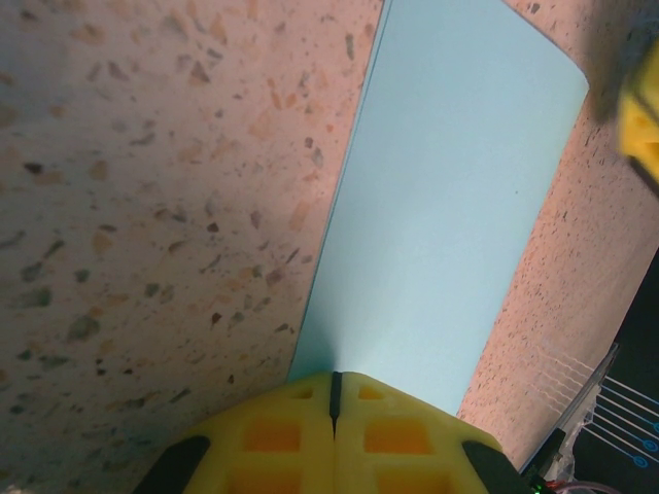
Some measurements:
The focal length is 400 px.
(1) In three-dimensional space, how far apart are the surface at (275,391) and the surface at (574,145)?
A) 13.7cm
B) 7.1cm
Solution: A
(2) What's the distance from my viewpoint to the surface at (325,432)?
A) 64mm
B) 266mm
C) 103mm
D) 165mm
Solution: A
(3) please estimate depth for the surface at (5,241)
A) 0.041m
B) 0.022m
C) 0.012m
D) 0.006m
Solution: A
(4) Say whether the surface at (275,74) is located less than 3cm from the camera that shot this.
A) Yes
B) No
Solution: B
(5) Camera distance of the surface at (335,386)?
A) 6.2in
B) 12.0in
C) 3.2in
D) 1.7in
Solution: C
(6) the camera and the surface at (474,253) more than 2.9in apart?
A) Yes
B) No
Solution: A
